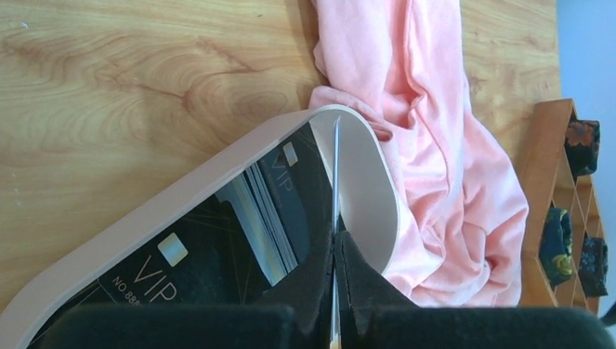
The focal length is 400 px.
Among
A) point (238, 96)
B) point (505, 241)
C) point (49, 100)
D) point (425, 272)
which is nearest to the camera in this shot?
point (49, 100)

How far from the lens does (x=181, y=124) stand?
0.617ft

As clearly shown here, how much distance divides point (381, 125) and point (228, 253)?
0.360 feet

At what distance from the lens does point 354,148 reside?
8.81 inches

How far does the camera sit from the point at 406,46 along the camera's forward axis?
25.2 cm

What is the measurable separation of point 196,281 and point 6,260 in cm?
6.3

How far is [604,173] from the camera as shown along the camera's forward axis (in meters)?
0.672

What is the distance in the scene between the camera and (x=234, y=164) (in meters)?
0.168

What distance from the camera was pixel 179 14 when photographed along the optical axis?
0.617ft

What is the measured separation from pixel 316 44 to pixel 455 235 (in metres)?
0.181

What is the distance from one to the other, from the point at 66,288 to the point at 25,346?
17 millimetres

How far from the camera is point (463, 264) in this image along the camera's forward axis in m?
0.301

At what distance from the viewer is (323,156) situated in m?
0.226

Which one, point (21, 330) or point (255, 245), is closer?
point (21, 330)

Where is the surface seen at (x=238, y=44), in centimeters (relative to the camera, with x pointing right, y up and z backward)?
(-3.5, 6.6, -20.9)

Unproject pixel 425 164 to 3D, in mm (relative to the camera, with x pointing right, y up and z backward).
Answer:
(78, 7, -258)

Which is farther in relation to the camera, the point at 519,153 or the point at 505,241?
the point at 519,153

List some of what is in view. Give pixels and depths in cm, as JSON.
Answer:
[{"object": "thin pale plastic credit card", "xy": [334, 164], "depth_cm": 20.6}, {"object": "oval beige tray", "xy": [371, 189], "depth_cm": 22.9}]
